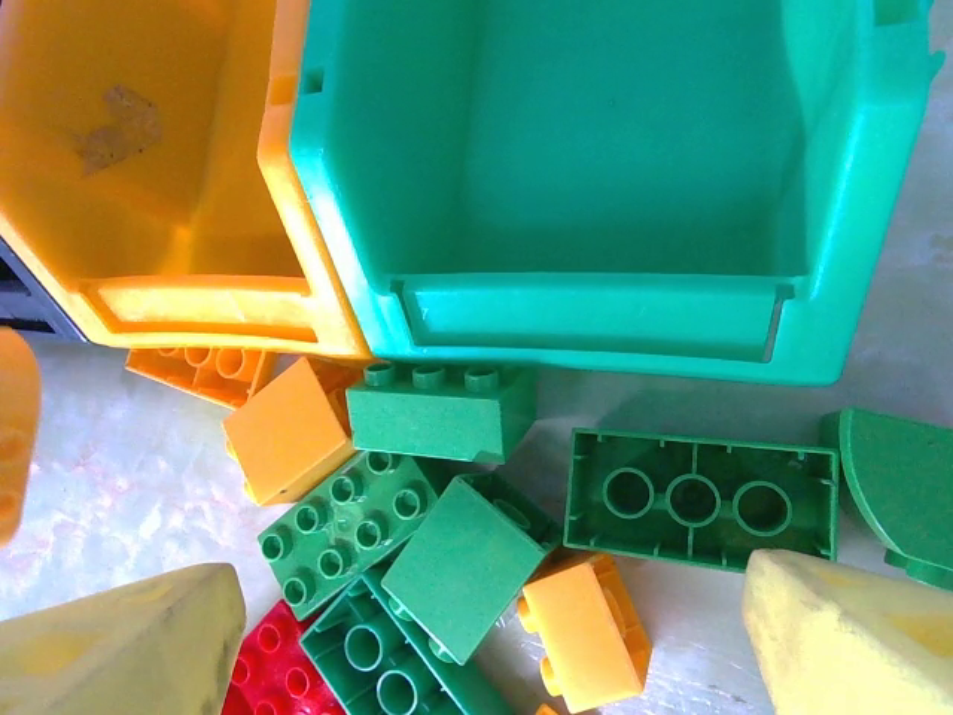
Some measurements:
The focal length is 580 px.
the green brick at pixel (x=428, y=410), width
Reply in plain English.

The green brick at pixel (x=428, y=410): about 25mm.

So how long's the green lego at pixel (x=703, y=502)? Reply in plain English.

It comes to about 63mm.

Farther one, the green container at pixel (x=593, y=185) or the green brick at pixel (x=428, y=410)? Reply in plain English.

The green container.

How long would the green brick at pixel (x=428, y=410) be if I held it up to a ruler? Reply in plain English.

56mm end to end.

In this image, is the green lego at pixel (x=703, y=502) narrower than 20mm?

No.

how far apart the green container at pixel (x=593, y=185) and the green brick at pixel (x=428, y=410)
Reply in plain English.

Roughly 90mm.

